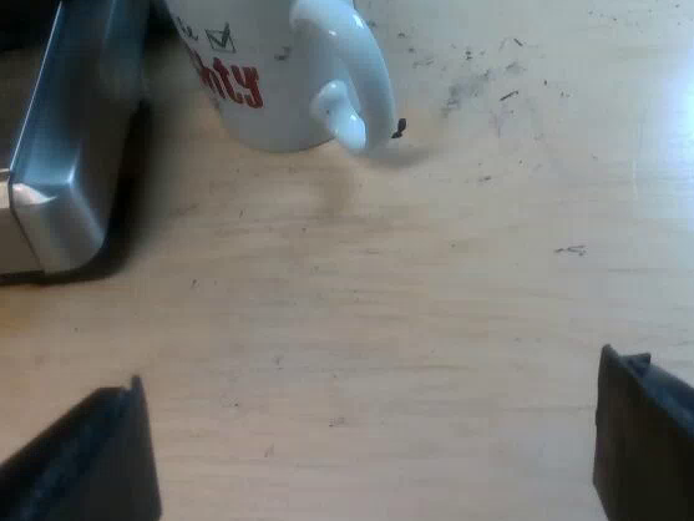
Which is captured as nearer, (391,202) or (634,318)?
(634,318)

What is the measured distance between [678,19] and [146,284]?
0.945 feet

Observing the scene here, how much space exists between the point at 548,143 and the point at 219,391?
0.606 ft

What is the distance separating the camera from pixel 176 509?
28.7 cm

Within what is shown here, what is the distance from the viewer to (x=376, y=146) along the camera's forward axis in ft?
1.098

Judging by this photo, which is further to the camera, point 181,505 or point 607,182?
point 607,182

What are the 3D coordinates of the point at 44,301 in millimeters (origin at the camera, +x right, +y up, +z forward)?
(-138, -19, 351)

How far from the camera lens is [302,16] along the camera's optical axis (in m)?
0.304

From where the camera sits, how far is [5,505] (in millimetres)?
72

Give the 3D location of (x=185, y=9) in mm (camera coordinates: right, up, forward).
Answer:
(-65, 101, 310)

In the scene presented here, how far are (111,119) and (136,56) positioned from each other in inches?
2.02

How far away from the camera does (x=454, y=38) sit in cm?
39.9

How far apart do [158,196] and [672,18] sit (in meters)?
0.268

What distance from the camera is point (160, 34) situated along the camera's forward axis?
439mm

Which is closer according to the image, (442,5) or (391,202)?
(391,202)

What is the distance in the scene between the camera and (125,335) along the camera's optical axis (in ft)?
1.094

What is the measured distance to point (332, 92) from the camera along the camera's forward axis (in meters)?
0.344
